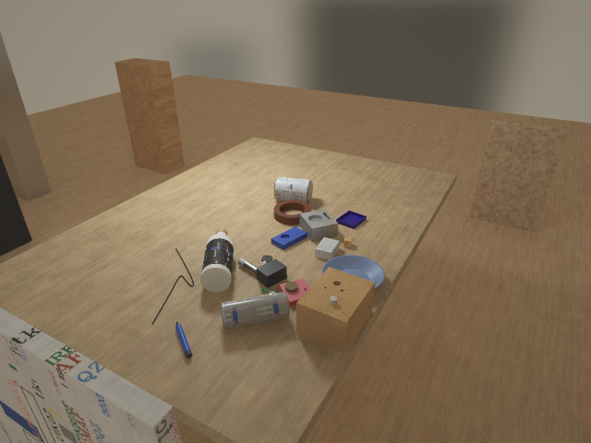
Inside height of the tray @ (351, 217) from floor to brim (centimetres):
1 cm
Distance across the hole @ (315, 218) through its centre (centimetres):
4 cm
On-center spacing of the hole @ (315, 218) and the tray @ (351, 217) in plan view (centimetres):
12 cm
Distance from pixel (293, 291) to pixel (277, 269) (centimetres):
7 cm
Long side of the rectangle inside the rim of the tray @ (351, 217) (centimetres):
6 cm
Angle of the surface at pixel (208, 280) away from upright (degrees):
0 degrees
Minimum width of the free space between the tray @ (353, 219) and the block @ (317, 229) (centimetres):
3 cm
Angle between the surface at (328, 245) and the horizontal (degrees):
0 degrees
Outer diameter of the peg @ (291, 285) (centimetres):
3 cm
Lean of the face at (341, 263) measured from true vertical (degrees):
55 degrees
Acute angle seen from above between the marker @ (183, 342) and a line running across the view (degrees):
64 degrees
